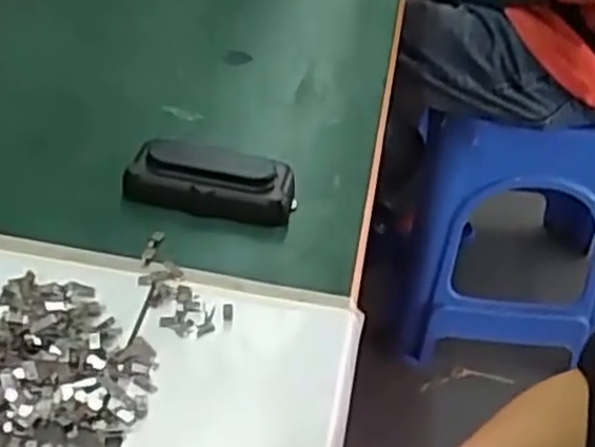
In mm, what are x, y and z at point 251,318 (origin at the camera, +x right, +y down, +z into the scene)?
(-27, 55, 473)

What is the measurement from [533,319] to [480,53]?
18.37 inches

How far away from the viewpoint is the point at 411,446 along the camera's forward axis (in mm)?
1318

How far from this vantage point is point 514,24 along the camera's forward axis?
1.032m

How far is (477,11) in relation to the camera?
108.1 cm

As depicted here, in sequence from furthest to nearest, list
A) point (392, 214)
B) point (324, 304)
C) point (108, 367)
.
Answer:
point (392, 214)
point (324, 304)
point (108, 367)

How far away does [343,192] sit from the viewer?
1.864 ft

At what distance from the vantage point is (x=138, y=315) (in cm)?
46.6

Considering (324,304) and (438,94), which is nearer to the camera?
(324,304)

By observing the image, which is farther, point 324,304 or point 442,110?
point 442,110

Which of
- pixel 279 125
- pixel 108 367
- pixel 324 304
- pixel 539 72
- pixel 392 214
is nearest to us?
pixel 108 367

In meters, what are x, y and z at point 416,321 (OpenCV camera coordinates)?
(0.194, 0.159, 1.312)

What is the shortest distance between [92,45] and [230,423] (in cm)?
49.7

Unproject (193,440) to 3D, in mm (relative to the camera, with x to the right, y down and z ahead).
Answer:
(-53, 110, 416)

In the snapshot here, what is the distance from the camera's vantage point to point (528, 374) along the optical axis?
1348mm

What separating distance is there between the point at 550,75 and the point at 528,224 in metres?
0.643

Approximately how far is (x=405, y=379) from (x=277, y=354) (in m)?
0.909

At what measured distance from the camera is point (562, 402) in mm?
384

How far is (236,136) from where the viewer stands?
602 millimetres

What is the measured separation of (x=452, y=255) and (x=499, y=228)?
0.401m

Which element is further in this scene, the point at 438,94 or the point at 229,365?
the point at 438,94

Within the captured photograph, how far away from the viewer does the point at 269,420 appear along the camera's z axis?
0.429m

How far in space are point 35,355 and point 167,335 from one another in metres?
0.069
